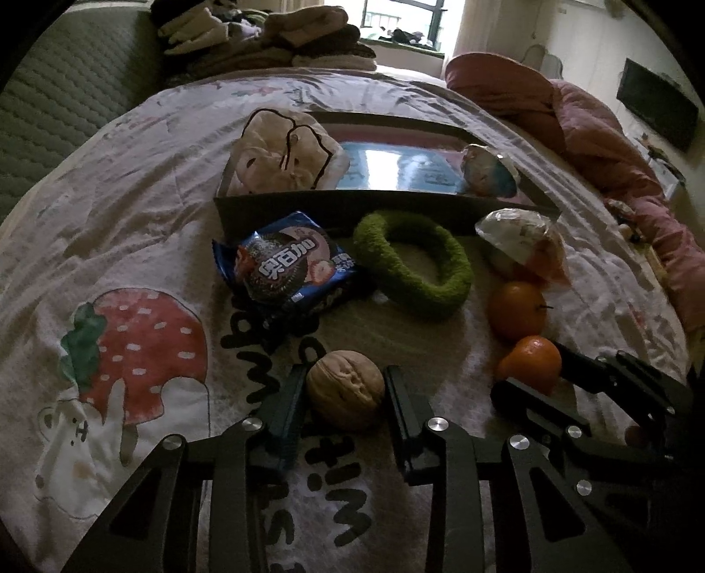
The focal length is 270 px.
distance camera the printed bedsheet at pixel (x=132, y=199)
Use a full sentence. The depth of the printed bedsheet at pixel (x=132, y=199) is 19.3 cm.
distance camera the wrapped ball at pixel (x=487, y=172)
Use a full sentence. The depth of the wrapped ball at pixel (x=487, y=172) is 20.6 cm.
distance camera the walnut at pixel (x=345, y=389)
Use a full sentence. The depth of the walnut at pixel (x=345, y=389) is 9.8 cm.
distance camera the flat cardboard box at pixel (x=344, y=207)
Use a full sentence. The depth of the flat cardboard box at pixel (x=344, y=207) is 16.4 cm.
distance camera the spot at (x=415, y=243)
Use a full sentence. The depth of the spot at (x=415, y=243) is 17.0 cm.
